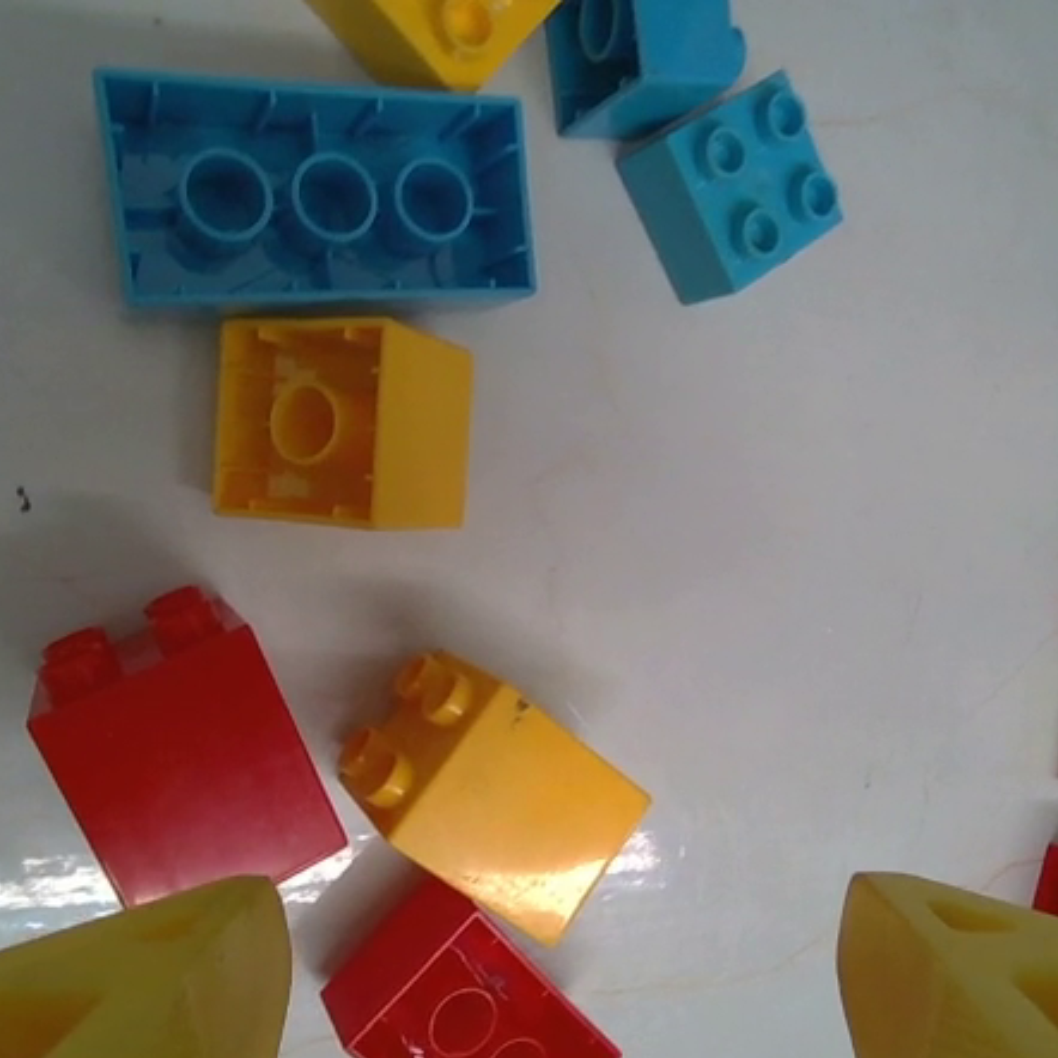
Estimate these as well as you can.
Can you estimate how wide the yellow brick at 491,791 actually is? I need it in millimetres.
Around 32mm, I'd say.
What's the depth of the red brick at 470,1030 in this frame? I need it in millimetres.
Close to 165mm.
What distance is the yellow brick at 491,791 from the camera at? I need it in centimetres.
Looks like 15.3cm.
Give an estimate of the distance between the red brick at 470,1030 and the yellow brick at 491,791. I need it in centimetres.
Around 4.7cm.
